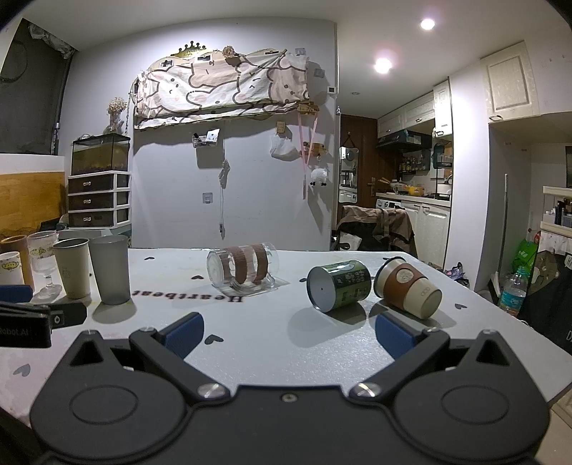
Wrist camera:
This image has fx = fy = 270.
Comparing how far point [265, 161] and point [370, 154] are from the camera, the farther is point [370, 154].
Point [404, 285] lies at roughly 39 centimeters from the camera.
The distance between the camera and point [305, 334] comes out to 35 centimeters.
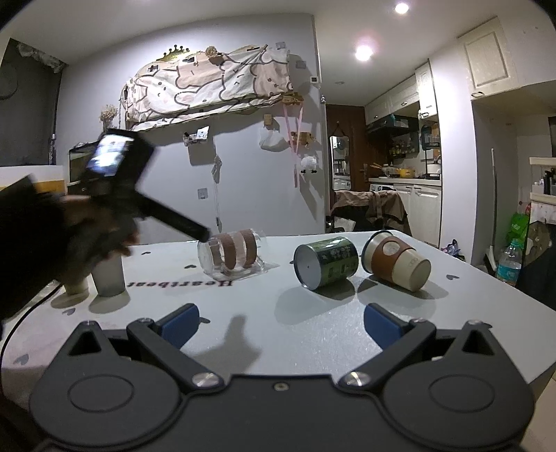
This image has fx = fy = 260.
Comparing how far point [155, 193] and point [328, 106] are from the camera, the farther is point [328, 106].
Point [294, 128] lies at roughly 125 centimeters from the camera.
The distance between the camera and point [85, 103] comes out to 112 centimeters.
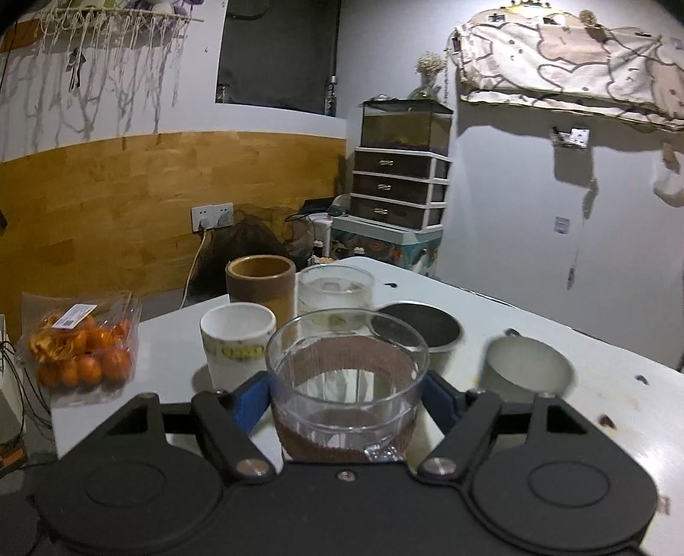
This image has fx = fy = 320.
Comparing how far point [392, 279] and point [510, 236] are from the camera, the farther is point [510, 236].
Point [410, 142] lies at roughly 102 centimeters from the camera.
The distance between the camera and point [484, 181] comes out to 105 centimeters.
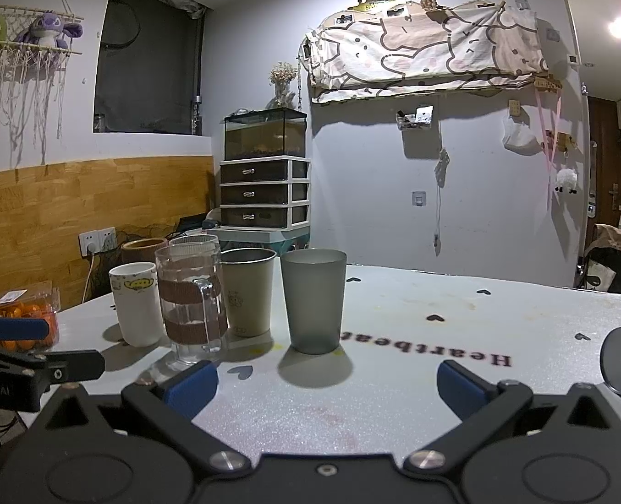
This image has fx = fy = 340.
Comparing how far point [138, 348] and point [461, 266] are from the camera, the farther is point [461, 266].
Point [238, 0] lies at roughly 144 centimeters from the camera.
The distance between the camera and point [144, 361] comes out to 36 centimeters.
